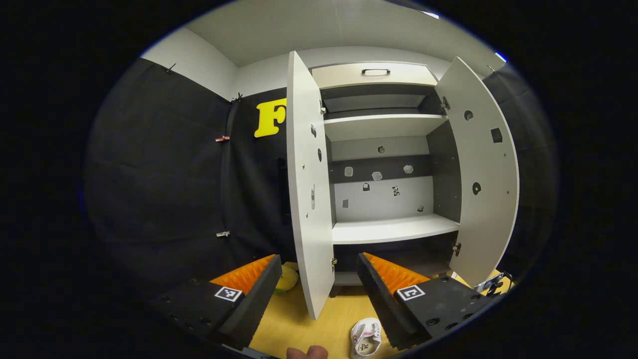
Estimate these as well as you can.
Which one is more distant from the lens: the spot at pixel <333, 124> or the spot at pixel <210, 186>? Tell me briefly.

The spot at pixel <210, 186>.

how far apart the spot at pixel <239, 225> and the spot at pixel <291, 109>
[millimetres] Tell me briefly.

About 955 millimeters, straight-line.

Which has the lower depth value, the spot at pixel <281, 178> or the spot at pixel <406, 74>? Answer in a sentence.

It's the spot at pixel <406, 74>.

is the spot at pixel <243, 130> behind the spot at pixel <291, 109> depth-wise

Yes

